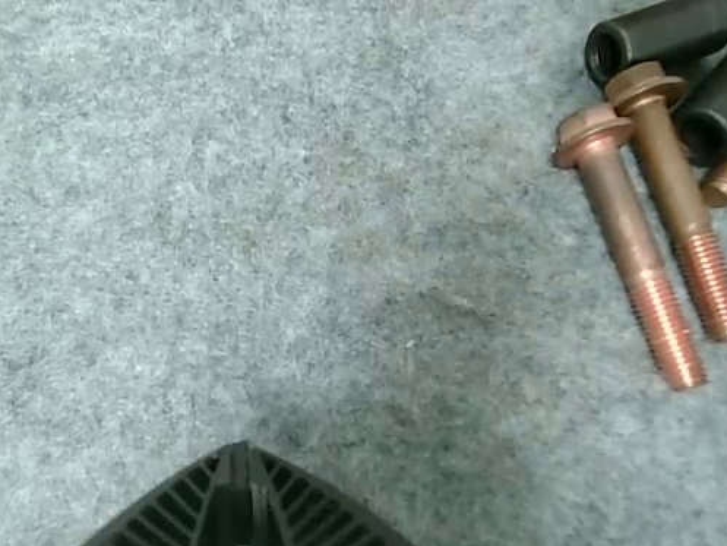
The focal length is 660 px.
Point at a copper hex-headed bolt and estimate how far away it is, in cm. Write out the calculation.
Location: (591, 135)
Endpoints: (583, 110), (661, 372)
Size in pixels = sqrt((661 - 583)^2 + (372 - 110)^2) = 273 px
Physical size ≈ 7.0 cm
Distance = focal length * physical size / size in pixels = 660 * 7.0 / 273 = 16.9 cm
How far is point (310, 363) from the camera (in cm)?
16.7
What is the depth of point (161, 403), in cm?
16.4
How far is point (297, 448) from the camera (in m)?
0.16
